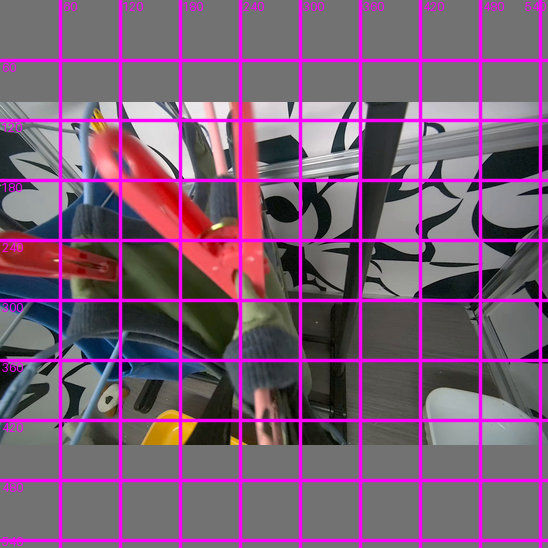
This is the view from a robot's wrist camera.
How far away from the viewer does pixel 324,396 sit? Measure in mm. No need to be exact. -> 484
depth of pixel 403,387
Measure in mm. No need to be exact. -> 457
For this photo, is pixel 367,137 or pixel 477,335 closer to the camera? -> pixel 367,137
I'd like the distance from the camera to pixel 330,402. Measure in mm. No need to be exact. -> 463
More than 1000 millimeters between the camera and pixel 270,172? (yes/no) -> No
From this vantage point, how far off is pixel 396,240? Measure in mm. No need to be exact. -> 477
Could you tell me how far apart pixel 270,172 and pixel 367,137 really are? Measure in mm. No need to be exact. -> 343
